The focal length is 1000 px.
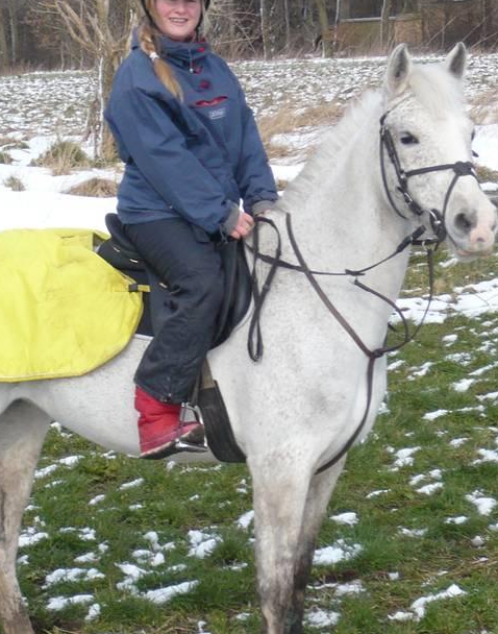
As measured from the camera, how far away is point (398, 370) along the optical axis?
7.76 meters

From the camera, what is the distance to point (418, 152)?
11.0 ft

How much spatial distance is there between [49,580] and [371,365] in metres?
2.23

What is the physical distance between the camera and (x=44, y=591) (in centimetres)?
487

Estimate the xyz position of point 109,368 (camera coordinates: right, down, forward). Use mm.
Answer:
(-548, 203, 3921)

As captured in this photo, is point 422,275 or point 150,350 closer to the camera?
point 150,350

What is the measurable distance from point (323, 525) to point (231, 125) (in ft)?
8.00

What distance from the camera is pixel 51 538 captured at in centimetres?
537

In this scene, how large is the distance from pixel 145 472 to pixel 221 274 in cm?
284

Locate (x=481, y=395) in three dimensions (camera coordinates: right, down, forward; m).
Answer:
(1.63, 0.55, 7.10)

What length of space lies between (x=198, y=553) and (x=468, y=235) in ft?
8.59

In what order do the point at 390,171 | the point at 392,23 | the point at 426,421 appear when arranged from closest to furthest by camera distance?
the point at 390,171 → the point at 426,421 → the point at 392,23

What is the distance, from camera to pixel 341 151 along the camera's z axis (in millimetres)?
3720

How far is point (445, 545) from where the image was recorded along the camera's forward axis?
508 cm

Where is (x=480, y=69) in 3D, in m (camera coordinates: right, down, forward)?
(5.77, -6.16, 25.43)

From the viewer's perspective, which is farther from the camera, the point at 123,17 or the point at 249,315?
the point at 123,17

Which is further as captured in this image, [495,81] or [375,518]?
[495,81]

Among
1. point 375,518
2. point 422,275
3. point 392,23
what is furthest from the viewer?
point 392,23

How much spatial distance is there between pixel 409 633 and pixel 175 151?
2251 millimetres

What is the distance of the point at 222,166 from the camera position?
3.90 metres

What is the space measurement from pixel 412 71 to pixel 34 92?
2587 centimetres

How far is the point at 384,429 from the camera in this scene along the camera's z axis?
666 centimetres

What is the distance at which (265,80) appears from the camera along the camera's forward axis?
2590 centimetres
